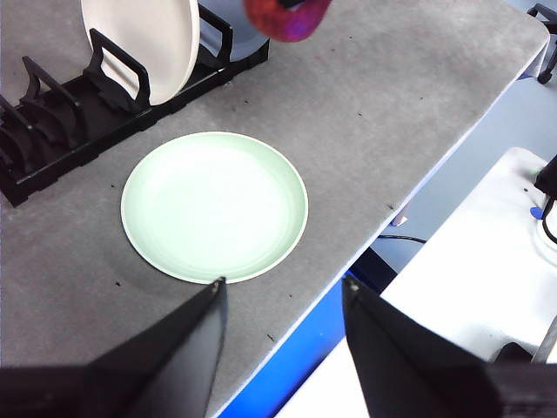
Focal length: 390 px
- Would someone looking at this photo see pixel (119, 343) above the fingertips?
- No.
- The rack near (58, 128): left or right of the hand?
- To bring the tool in line with the rack near (58, 128), nudge it left.
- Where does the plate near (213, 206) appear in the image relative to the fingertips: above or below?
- The plate near (213, 206) appears above the fingertips in the image.
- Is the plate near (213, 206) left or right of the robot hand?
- The plate near (213, 206) is positioned to the gripper's left.
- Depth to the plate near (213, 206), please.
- Looking through the camera, the plate near (213, 206) is about 44.7 centimetres away.
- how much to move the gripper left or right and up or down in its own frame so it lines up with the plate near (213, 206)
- In gripper coordinates, pointing the fingers straight at the plate near (213, 206) calls for a shift of 8.1 centimetres left and 8.2 centimetres down.
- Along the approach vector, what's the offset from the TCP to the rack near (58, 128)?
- Depth-wise, along the approach, the rack near (58, 128) lies in front of the fingers by 34.7 centimetres.
